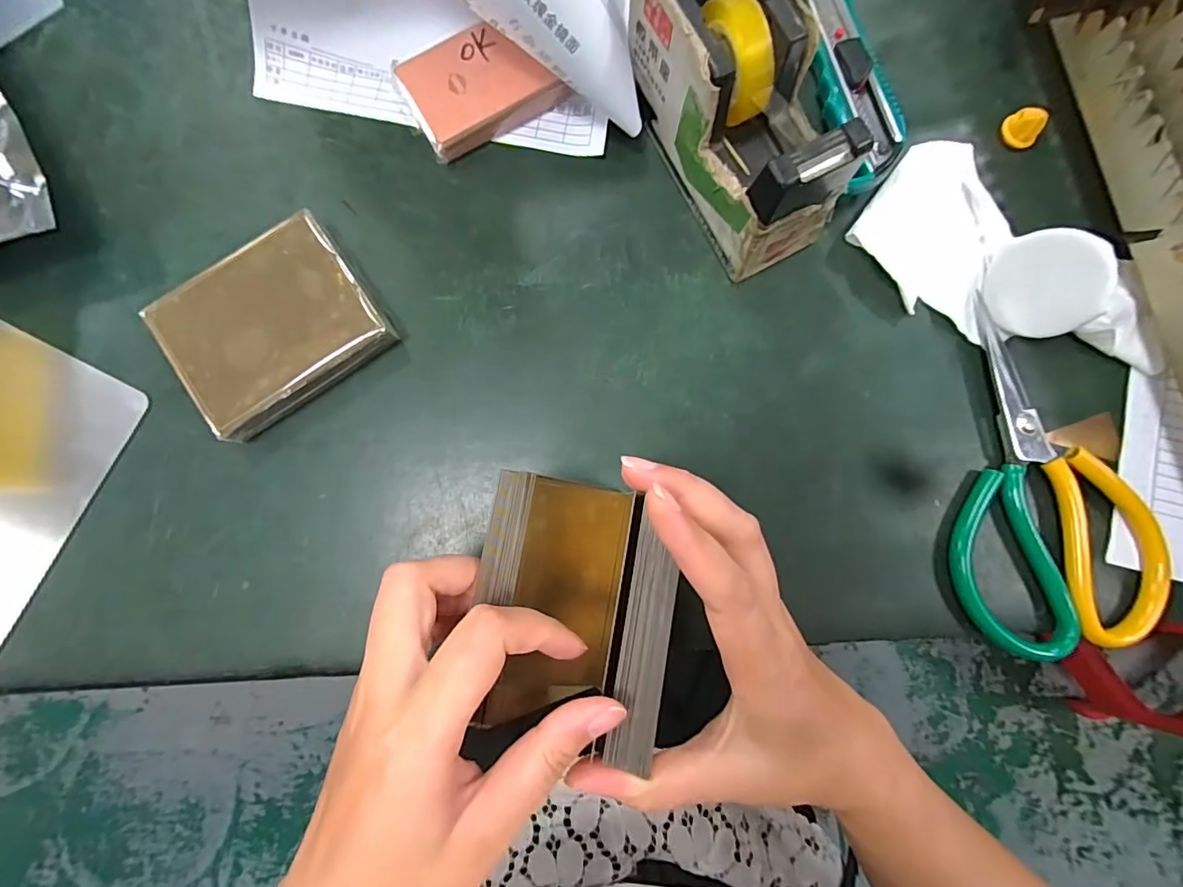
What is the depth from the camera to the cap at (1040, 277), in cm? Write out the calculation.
Edge pixels: (980, 283), (1117, 283)
Real size across the view ≈ 7.1 cm
Size in pixels = 1117 - 980 = 137 px
Focal length ≈ 510 px
Depth = focal length · real size / size in pixels = 510 · 7.1 / 137 = 26.4 cm
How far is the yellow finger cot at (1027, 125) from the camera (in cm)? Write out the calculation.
Edge pixels: (1000, 125), (1046, 125)
Real size across the view ≈ 2.7 cm
Size in pixels = 1046 - 1000 = 46 px
Depth = focal length · real size / size in pixels = 510 · 2.7 / 46 = 29.9 cm
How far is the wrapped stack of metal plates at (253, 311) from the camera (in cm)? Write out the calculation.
Edge pixels: (181, 383), (355, 274)
Real size across the view ≈ 11.0 cm
Size in pixels = √((355 - 181)² + (383 - 274)²) = 205 px
Depth = focal length · real size / size in pixels = 510 · 11.0 / 205 = 27.4 cm
